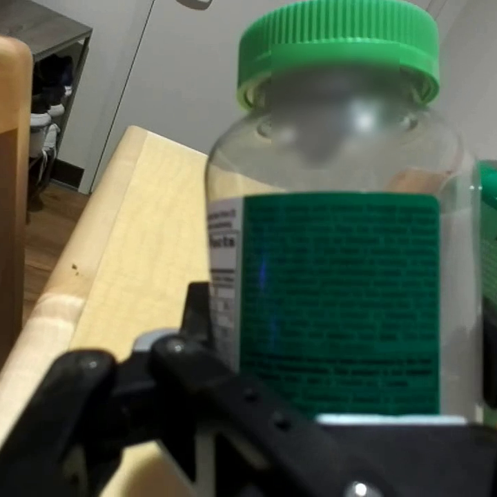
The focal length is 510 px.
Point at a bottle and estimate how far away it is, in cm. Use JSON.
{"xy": [342, 171], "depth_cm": 11.5}
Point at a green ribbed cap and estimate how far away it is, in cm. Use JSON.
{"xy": [317, 32], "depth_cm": 12.5}
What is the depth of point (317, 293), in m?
0.112
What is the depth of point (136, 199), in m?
0.447
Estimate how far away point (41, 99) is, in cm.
148.6
